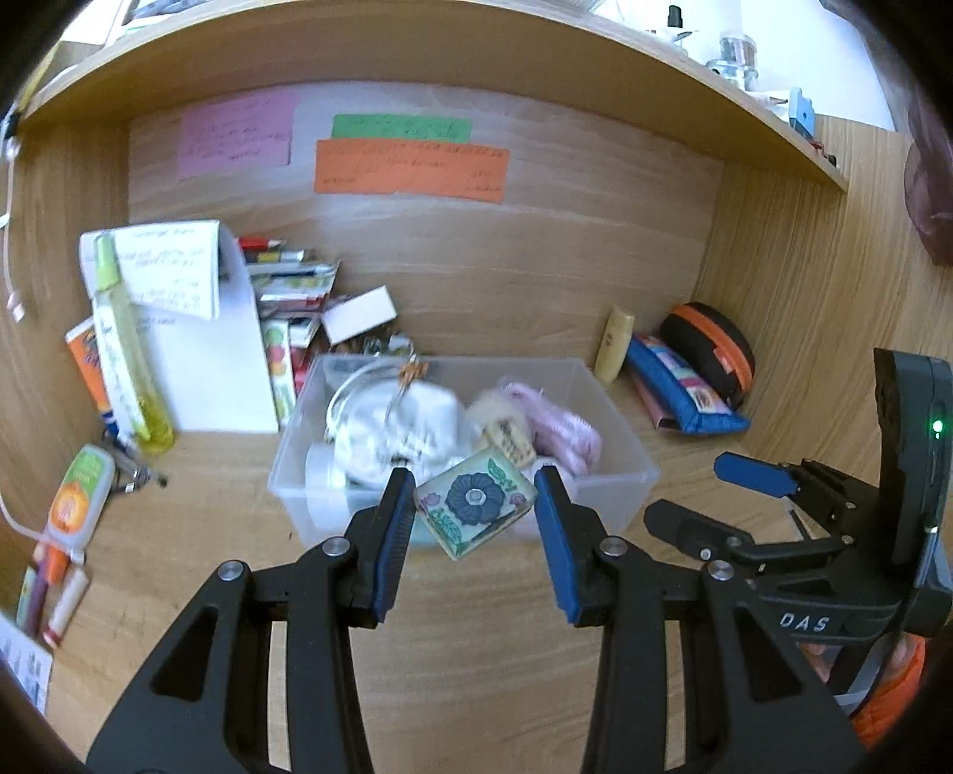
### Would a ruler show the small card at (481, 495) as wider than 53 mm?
no

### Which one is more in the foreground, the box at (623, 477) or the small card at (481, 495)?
small card

